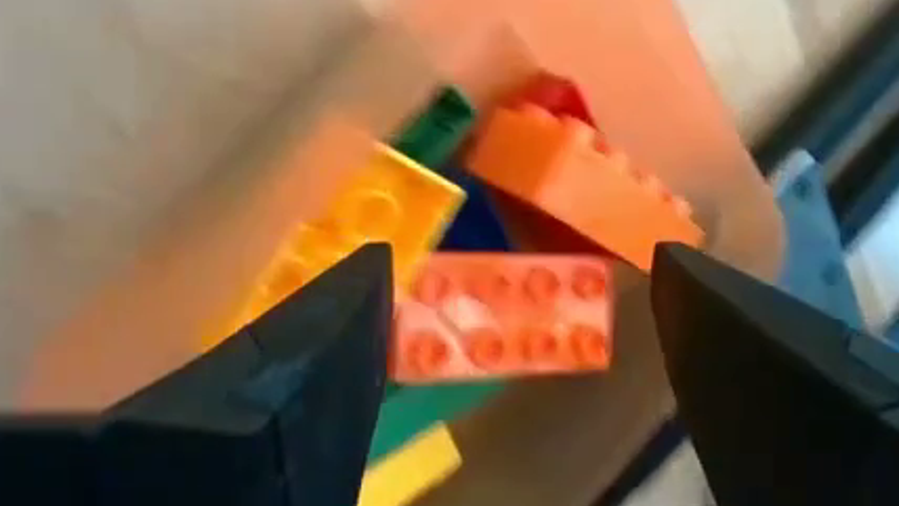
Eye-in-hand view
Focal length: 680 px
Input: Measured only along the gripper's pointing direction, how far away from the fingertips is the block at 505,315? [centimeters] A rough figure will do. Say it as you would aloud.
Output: five centimetres
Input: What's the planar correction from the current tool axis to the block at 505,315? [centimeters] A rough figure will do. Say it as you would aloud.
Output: zero centimetres left; four centimetres down
